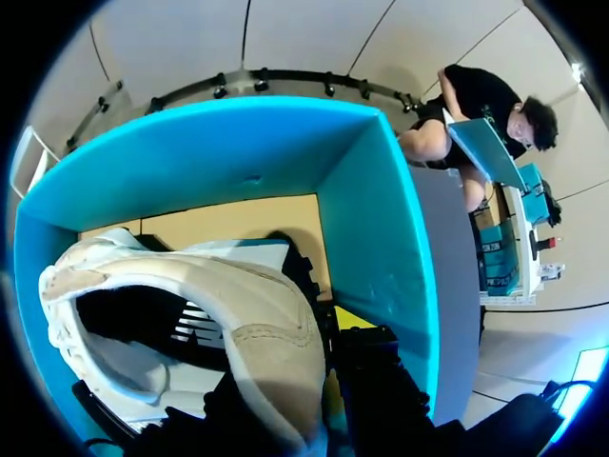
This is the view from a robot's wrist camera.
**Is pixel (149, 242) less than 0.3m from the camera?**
Yes.

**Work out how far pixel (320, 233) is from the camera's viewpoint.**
0.219m.

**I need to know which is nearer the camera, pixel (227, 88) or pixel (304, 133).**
Pixel (304, 133).

